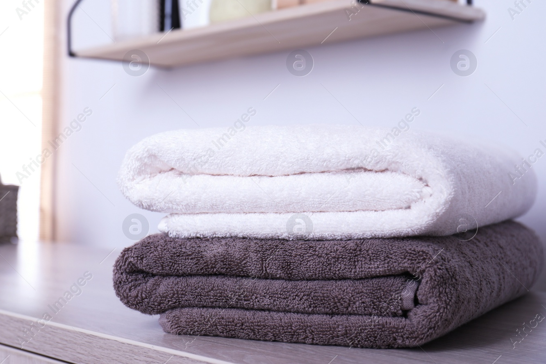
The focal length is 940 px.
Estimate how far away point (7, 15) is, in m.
1.967
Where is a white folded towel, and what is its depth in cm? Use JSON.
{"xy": [321, 181], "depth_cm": 80.1}
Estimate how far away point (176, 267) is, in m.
0.845
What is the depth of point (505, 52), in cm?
111.0
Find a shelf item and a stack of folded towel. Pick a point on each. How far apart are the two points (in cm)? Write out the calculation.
Shelf item: pixel (295, 29), depth ≈ 121.2 cm
Stack of folded towel: pixel (327, 233), depth ≈ 81.1 cm
Difference in the image plane ≈ 22.6 cm
Depth difference = 121.2 − 81.1 = 40.1 cm
Straight-line distance = √(difference in the image plane² + depth difference²) = √(22.6² + 40.1²) = 46.0 cm
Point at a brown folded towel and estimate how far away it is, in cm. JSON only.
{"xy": [327, 283], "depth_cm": 79.7}
